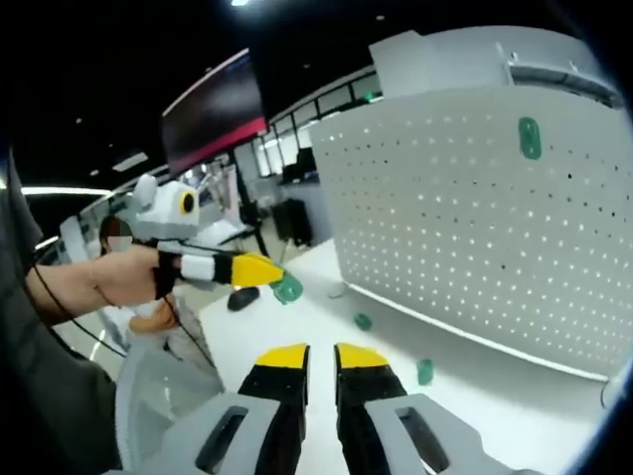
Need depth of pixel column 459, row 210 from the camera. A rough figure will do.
From where the picture was taken, pixel column 459, row 210 is about 9 inches away.

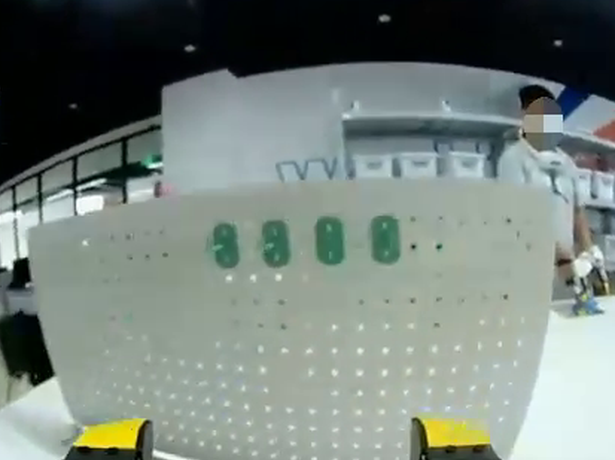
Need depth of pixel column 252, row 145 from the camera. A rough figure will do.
From where the picture was taken, pixel column 252, row 145 is about 114 inches away.

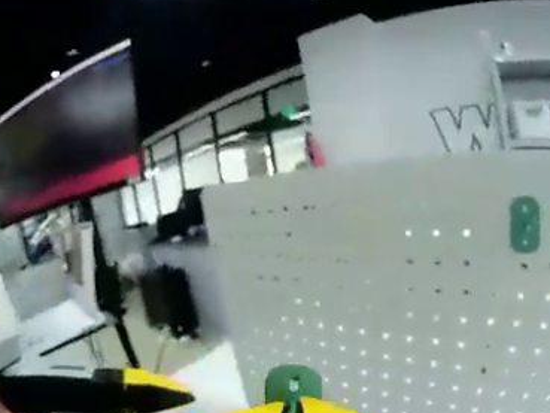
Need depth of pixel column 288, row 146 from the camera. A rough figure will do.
From where the picture was taken, pixel column 288, row 146 is about 157 inches away.

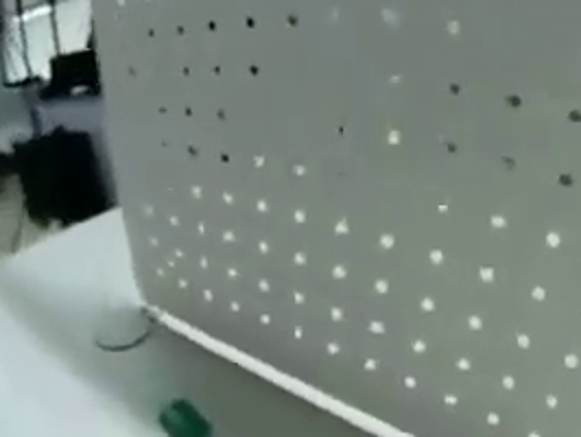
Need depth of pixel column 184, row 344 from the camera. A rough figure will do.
From where the picture was taken, pixel column 184, row 344 is about 14 inches away.

